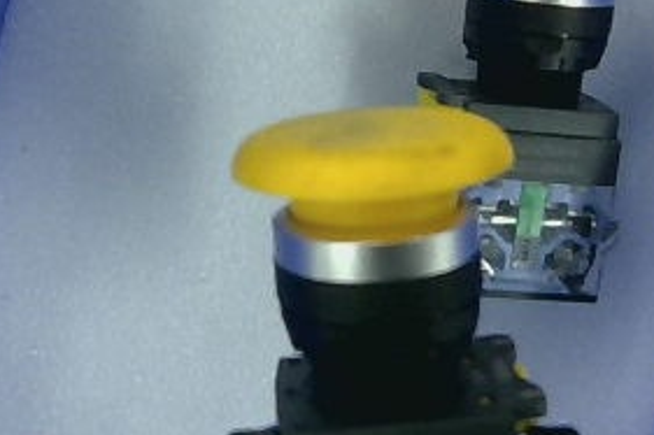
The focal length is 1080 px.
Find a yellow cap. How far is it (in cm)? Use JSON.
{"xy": [380, 173], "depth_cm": 15.0}
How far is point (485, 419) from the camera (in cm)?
14.9
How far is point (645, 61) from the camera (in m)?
0.26
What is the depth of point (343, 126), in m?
0.16
